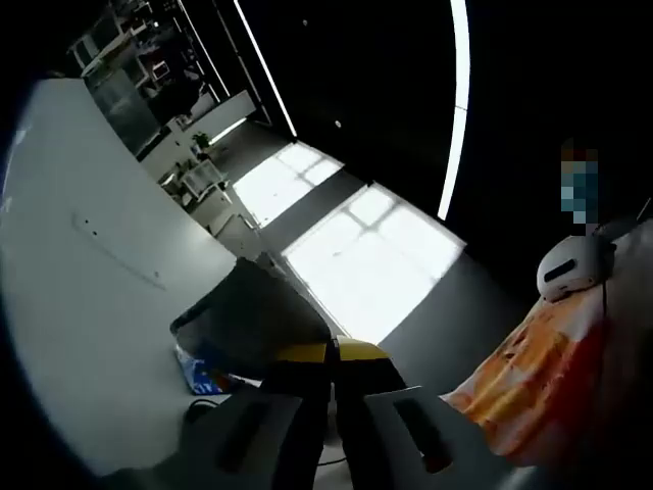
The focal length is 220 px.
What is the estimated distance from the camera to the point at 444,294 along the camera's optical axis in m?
2.084

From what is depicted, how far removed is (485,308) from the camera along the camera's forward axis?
1844 mm

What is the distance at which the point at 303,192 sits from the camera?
356.6 cm

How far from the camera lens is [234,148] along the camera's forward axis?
16.700ft

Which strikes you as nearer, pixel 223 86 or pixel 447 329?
pixel 447 329

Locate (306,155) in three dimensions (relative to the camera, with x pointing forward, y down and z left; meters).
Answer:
(4.200, -1.796, 0.547)

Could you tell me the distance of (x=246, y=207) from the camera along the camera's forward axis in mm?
3686

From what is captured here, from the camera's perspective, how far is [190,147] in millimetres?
2574

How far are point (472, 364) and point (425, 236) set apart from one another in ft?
5.575

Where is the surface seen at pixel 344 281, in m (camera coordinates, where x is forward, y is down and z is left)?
(2.577, 0.468, -0.137)

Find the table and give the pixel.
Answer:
(92, 296)

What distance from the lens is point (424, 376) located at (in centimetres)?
166.8

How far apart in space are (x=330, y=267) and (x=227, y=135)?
18.002 ft

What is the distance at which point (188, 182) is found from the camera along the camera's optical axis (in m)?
2.553

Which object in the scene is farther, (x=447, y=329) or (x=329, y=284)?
(x=329, y=284)

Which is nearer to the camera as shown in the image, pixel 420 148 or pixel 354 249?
pixel 420 148

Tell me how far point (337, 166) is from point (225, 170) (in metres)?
2.786

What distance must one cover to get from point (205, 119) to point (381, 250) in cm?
505.8
